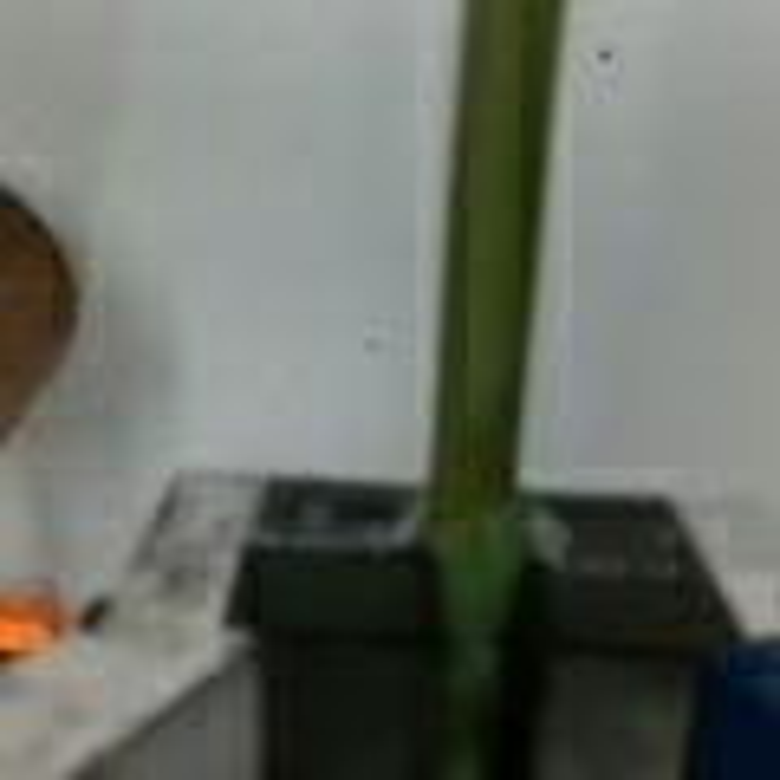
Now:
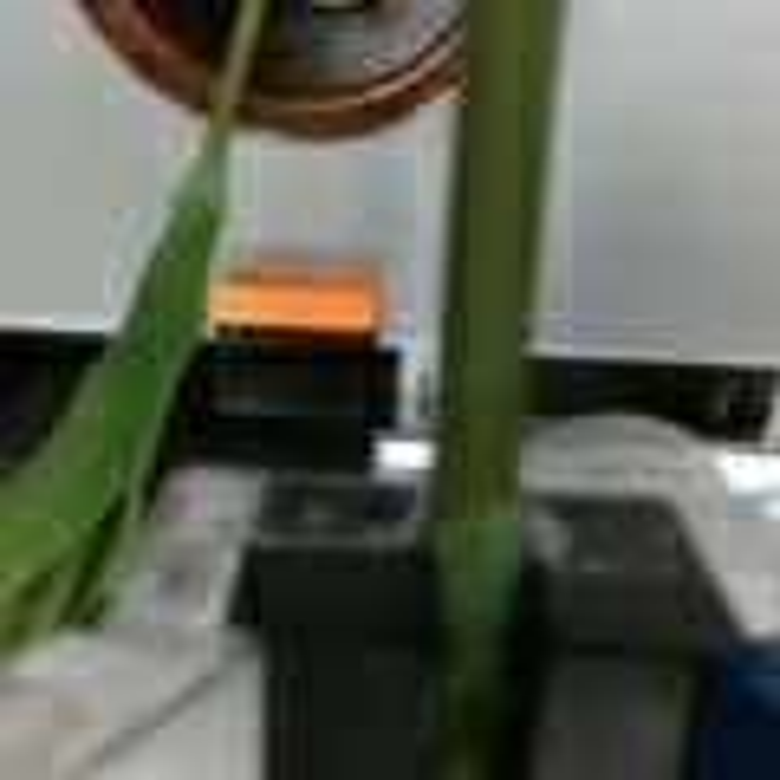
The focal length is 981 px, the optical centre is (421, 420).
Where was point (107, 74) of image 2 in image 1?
out of view
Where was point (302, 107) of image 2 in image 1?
out of view
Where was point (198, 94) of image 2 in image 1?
out of view
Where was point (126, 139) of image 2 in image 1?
out of view
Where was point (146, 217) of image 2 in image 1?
out of view
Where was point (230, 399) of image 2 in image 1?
out of view
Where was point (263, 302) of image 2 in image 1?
out of view
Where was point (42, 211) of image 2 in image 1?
out of view
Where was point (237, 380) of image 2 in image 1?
out of view
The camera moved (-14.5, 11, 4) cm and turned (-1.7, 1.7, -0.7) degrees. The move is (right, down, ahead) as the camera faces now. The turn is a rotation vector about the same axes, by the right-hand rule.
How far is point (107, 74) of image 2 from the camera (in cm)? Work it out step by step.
Match in image 1: out of view, so can't triangulate
Depth by eye ≈ 32.0 cm
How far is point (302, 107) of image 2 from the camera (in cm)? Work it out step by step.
Match in image 1: out of view, so can't triangulate
Depth by eye ≈ 18.2 cm
